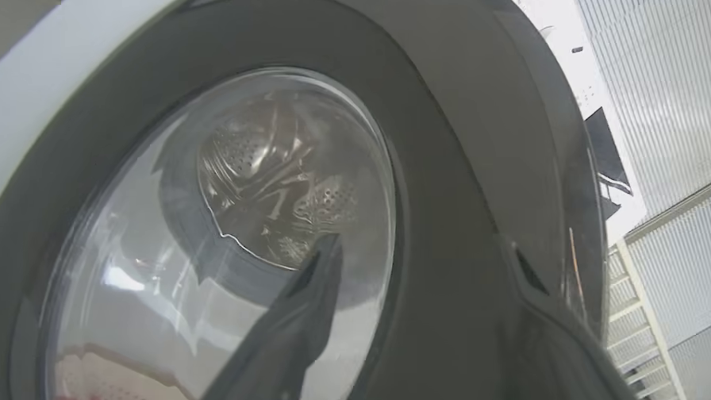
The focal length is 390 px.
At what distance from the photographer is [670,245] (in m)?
1.45

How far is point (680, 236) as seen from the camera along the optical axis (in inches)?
56.14

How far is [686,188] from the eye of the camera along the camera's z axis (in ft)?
4.32

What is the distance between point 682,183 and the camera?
1.31 meters

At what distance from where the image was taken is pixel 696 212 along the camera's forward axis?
136.9 centimetres

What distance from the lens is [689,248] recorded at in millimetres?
1452

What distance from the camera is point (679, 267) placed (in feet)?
4.90

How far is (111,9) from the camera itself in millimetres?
383

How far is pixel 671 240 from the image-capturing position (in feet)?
4.71
